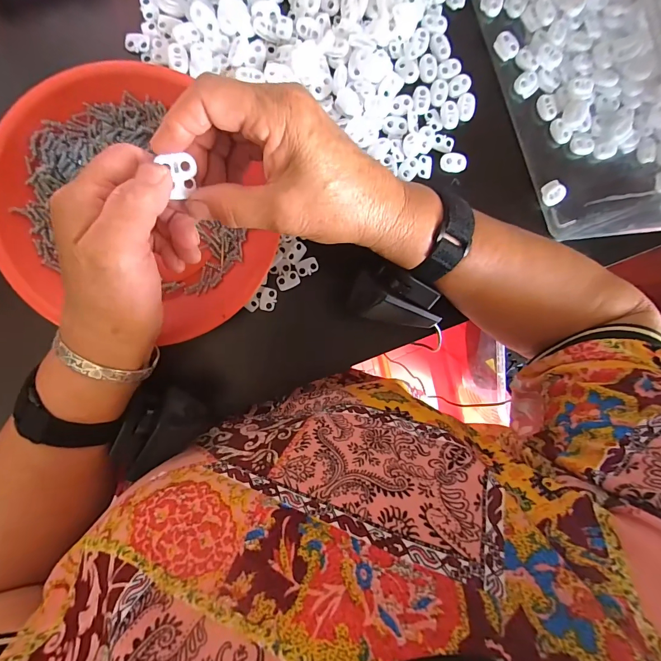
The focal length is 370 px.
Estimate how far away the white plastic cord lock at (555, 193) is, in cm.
33.3
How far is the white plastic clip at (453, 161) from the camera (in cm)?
32.2
